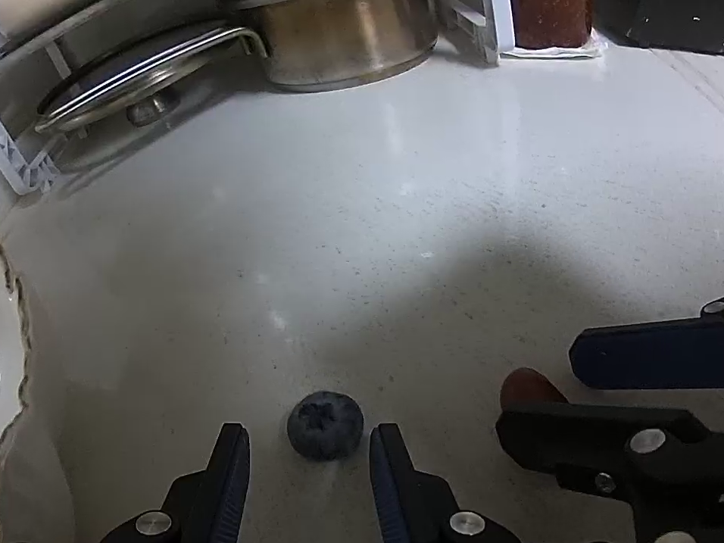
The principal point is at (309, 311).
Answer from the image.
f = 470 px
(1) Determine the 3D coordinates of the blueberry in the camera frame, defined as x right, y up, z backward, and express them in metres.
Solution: 0.005, -0.031, -0.132
